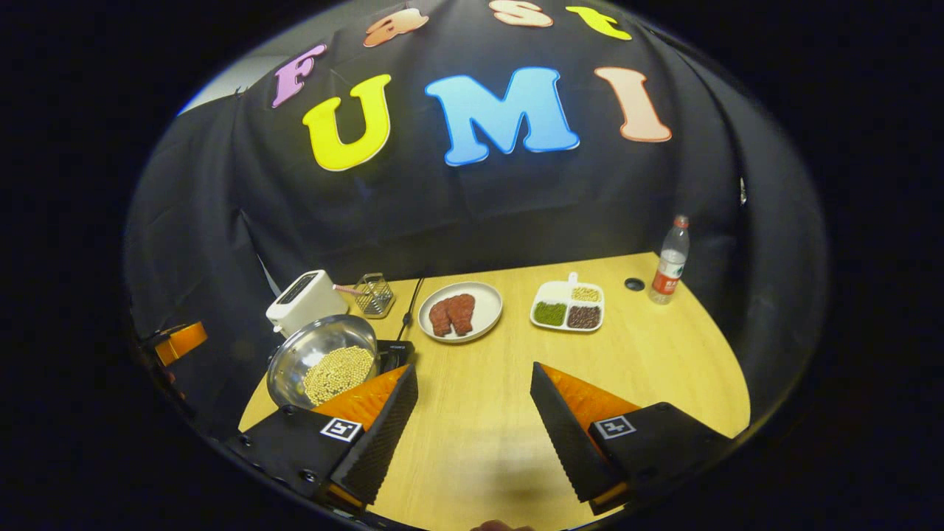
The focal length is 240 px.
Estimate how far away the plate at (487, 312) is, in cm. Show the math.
Actual size ≈ 20.4 cm
Opposite edges: (418, 312), (501, 312)
Apparent size = 501 - 418 = 83 px
Distance from the camera = focal length × actual size / apparent size = 240 × 20.4 / 83 = 59.0 cm
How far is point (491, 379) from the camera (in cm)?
38.4
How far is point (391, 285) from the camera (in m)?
0.77
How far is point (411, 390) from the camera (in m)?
0.13
